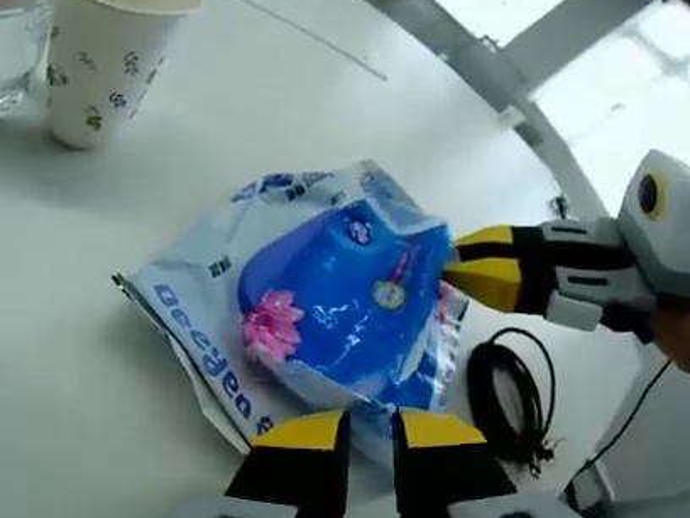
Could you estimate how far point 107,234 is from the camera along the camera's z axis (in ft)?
0.421

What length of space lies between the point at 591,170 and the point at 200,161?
253.2 cm

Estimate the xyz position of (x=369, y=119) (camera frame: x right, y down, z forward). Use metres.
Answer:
(0.025, -0.147, 0.358)

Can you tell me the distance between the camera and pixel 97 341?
0.350ft

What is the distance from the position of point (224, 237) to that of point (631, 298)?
0.705 ft

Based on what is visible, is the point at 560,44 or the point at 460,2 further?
the point at 460,2

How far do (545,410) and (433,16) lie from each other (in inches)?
91.57

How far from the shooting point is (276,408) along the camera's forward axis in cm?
13.3

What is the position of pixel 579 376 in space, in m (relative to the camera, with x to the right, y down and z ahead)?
(0.339, 0.172, 0.421)

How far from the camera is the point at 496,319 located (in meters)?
0.316

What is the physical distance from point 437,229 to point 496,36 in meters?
3.421

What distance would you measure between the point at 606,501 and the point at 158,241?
1.142 m

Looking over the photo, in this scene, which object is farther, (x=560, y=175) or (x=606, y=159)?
(x=560, y=175)

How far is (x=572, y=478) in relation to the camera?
27.4 cm

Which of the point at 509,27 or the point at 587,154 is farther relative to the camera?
the point at 509,27

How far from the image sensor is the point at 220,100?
0.720ft

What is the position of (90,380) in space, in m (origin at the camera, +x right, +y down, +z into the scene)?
(-0.090, 0.042, 0.098)

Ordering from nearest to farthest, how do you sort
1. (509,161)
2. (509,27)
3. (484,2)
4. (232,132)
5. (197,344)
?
1. (197,344)
2. (232,132)
3. (509,161)
4. (509,27)
5. (484,2)

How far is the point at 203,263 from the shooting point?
14.3 cm

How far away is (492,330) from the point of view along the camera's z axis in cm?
30.1

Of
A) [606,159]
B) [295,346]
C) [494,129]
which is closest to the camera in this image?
[295,346]

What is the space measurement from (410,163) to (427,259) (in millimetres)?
203

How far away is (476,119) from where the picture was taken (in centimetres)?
81.9
